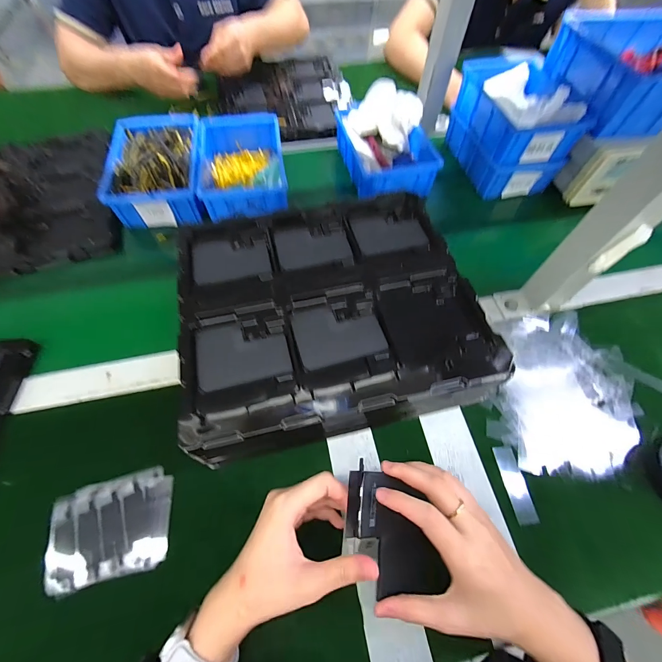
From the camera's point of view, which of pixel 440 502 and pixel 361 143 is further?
pixel 361 143

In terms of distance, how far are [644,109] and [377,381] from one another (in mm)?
550

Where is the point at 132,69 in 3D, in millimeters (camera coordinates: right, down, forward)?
(-397, -523, 633)

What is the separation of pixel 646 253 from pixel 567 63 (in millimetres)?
348

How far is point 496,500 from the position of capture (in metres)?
0.34

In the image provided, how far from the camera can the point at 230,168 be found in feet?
1.87

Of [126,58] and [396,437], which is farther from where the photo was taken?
[126,58]

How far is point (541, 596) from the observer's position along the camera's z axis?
0.827 ft

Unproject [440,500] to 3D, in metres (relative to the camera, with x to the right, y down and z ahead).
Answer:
(0.084, 0.130, 0.252)

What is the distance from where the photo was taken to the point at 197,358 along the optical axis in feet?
1.06

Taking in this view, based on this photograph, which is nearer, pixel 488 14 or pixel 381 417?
pixel 381 417

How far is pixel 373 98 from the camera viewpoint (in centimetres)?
57.2

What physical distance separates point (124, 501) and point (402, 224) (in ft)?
1.48

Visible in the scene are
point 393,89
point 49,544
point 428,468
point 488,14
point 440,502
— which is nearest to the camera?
point 440,502

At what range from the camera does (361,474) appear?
0.27 m

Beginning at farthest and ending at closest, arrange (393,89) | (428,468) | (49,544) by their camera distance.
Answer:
1. (393,89)
2. (49,544)
3. (428,468)

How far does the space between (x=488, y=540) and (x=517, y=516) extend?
0.12 metres

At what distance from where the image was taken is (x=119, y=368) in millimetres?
403

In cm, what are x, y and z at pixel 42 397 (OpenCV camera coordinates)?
(-34.3, 7.9, 38.0)

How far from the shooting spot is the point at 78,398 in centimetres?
37.9

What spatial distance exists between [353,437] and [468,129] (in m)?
0.57

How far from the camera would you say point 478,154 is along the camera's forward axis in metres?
0.56

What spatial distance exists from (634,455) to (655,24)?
0.69m
